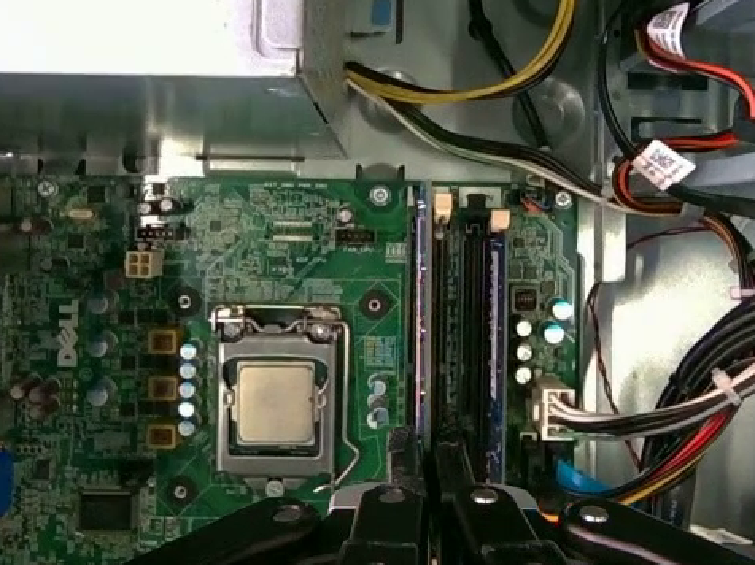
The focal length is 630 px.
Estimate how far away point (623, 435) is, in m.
0.21
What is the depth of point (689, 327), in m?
0.27
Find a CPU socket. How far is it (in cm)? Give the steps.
Pixel: (282, 381)
Opposite edges: (280, 308), (280, 478)
Apparent size = 478 - 308 = 170 px
True size ≈ 6.6 cm
Depth = focal length * true size / apparent size = 630 * 6.6 / 170 = 24.5 cm
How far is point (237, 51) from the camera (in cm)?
10.9
